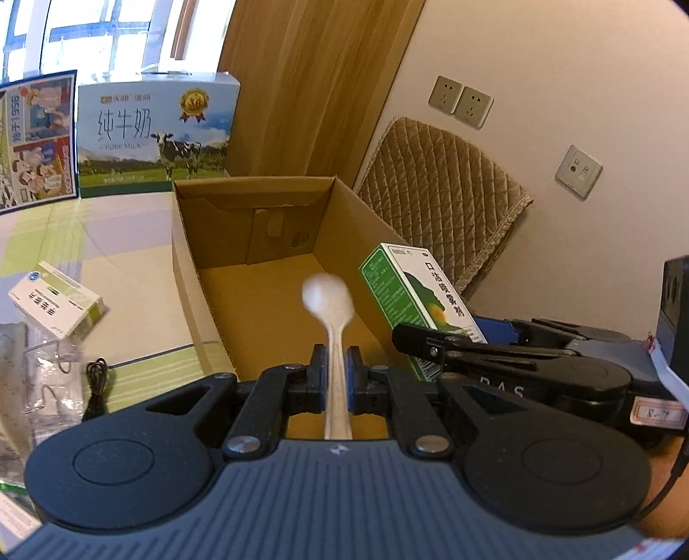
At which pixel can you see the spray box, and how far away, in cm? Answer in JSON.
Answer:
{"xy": [409, 293], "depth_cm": 19.8}

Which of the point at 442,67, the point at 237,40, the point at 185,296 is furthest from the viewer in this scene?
the point at 442,67

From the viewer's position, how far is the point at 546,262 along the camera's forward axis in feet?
1.97

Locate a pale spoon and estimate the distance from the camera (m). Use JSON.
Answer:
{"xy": [328, 297], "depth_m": 0.170}

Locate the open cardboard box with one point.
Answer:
[185,267]

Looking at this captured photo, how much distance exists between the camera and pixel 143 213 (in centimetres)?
43.8

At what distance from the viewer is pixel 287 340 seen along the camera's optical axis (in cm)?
35.5

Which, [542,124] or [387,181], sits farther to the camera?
[387,181]

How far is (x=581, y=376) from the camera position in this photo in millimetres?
99

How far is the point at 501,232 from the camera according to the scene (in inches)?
23.67

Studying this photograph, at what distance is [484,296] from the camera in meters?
0.73

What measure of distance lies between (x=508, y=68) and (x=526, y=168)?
9.62 inches

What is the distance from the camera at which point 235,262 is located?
1.355 feet

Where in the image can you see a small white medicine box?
[56,302]

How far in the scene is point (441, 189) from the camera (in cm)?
70.4

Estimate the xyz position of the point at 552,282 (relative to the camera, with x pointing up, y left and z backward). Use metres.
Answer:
(-0.021, -0.475, -0.594)

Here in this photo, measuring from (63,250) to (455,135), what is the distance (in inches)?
31.46

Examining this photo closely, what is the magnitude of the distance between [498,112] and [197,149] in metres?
0.64

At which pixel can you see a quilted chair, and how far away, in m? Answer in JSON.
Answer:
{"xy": [439, 203], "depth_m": 0.711}

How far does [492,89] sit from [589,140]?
0.26 meters

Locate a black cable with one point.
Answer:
(97,375)

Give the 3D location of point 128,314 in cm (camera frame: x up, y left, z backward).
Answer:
(-4.6, 23.5, -30.5)

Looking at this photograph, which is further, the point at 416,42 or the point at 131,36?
the point at 131,36
